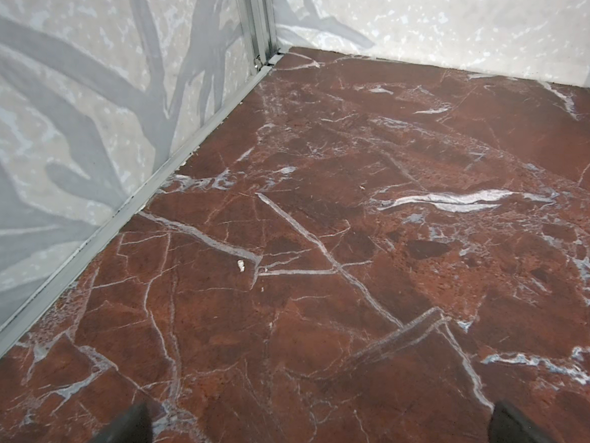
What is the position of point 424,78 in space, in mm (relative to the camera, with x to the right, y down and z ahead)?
(135, -138, 347)

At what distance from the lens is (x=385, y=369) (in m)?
0.171

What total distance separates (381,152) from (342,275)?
11.9 centimetres

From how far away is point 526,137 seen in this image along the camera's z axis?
27.4cm

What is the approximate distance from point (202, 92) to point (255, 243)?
242mm

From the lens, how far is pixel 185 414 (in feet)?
0.557

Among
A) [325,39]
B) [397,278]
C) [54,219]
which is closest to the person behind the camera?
[397,278]

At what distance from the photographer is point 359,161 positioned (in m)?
0.276

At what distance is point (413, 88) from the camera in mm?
338

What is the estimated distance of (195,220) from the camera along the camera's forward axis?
10.00 inches

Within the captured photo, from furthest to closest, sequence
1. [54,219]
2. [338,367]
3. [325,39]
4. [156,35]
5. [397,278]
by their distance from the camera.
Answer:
[325,39]
[156,35]
[54,219]
[397,278]
[338,367]

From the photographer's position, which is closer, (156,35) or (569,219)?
(569,219)

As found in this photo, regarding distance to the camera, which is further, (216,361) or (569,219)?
(569,219)

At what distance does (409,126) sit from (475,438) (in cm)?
23.3

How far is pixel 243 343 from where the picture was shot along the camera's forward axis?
19.0 cm

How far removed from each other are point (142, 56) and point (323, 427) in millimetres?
328

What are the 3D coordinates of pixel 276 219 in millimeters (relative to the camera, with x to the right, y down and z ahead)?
(-12, -1, 246)

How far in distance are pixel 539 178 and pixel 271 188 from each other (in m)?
0.204

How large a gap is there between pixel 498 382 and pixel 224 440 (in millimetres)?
136

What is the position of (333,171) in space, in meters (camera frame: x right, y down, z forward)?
(0.032, -0.037, 0.272)

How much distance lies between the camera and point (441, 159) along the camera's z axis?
0.269m

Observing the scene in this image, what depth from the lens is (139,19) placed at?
320mm

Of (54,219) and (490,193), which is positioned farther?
(54,219)
